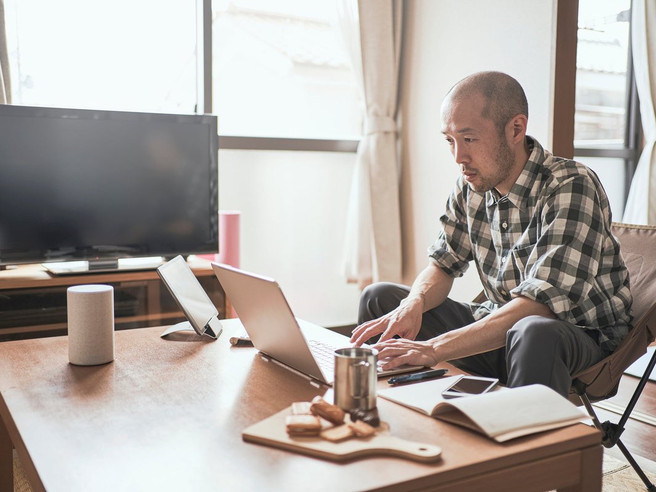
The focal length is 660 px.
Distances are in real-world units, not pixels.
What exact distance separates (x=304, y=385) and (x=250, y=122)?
91.1 inches

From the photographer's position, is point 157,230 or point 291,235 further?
point 291,235

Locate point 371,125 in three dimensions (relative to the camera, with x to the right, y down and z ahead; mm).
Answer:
(225, -629, 3430)

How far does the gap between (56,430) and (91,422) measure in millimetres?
50

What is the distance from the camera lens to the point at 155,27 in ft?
10.1

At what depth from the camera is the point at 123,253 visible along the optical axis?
2.60 meters

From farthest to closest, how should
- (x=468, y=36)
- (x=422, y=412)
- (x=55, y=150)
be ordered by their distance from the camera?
1. (x=468, y=36)
2. (x=55, y=150)
3. (x=422, y=412)

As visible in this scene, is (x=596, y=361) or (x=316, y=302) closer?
(x=596, y=361)

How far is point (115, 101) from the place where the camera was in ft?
9.84

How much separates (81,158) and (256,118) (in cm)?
106

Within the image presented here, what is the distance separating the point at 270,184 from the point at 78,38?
1.10 meters

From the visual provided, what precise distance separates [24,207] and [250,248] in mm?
1184

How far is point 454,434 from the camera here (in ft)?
3.12

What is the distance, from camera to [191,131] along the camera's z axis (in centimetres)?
270

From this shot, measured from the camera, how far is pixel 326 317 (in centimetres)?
359

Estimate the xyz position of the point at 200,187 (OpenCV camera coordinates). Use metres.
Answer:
(-0.53, -0.24, 2.73)

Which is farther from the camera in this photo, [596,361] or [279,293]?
[596,361]

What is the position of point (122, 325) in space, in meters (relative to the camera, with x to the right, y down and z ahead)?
(-0.79, 0.31, 2.55)

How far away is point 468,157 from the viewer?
1.70 m

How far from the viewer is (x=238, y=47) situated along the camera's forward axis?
3.23 m

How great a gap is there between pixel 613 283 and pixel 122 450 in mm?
1243

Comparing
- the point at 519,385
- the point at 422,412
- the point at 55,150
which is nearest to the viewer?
the point at 422,412

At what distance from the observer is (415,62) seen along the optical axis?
134 inches
